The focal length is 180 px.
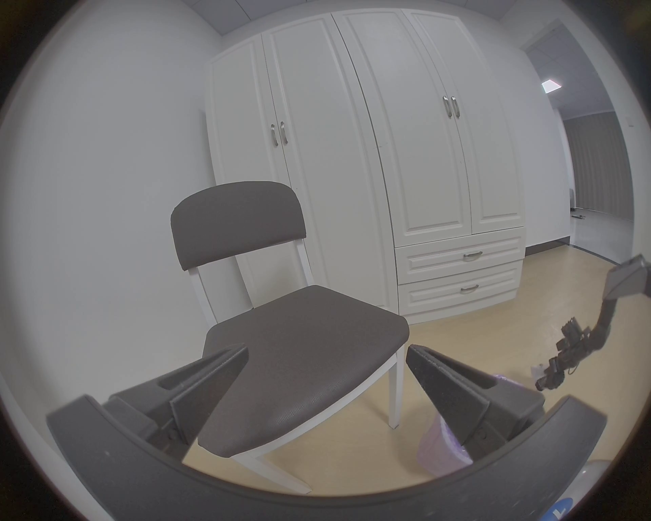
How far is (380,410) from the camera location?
18.94 inches

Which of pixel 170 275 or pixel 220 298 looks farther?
pixel 220 298

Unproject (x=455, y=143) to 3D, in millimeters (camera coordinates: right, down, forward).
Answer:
(578, -526, 575)

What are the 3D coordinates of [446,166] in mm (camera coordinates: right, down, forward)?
(529, -417, 617)

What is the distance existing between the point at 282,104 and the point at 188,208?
643 mm

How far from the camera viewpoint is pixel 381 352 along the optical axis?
250mm

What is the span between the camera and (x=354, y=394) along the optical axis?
0.256m

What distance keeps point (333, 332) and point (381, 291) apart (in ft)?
1.883

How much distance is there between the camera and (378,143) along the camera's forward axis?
0.635 metres

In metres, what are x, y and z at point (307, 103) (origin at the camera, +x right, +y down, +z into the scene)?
(-0.079, -0.700, 0.612)

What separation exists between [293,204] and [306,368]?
0.460m

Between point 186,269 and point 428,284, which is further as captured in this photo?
point 428,284

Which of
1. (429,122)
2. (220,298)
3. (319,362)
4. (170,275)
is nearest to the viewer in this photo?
(319,362)

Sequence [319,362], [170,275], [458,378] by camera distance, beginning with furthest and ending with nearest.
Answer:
[170,275]
[319,362]
[458,378]

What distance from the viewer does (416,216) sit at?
0.704 metres

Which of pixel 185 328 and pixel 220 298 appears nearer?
pixel 185 328

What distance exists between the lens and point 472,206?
646 millimetres

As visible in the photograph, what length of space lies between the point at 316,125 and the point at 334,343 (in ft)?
2.665

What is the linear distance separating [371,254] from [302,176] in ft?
1.521

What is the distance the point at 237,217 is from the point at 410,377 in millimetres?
836

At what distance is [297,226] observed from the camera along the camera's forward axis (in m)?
0.548

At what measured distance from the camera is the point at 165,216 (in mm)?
663

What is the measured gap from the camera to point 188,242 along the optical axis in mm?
383
